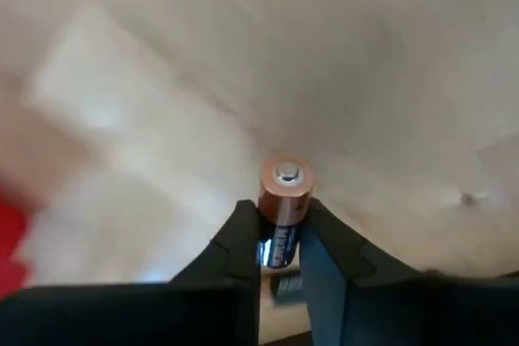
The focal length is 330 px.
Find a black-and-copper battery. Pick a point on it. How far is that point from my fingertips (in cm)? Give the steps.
Where the fingertips would meet: pixel (277, 218), depth ~ 10.9 cm
Black-and-copper battery: pixel (285, 174), depth ~ 8.6 cm
Forward = object depth - fingertip depth = 8.6 - 10.9 = -2.3 cm
Right of the fingertips ~ 0.0 cm
Down from the fingertips ~ -1.5 cm
Straight-line distance = sqrt(forward**2 + right**2 + down**2) = sqrt((-2.3)**2 + 0.0**2 + (-1.5)**2) = 2.7 cm
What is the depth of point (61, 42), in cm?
9.0
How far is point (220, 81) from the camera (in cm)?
9.4
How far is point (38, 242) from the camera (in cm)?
15.8
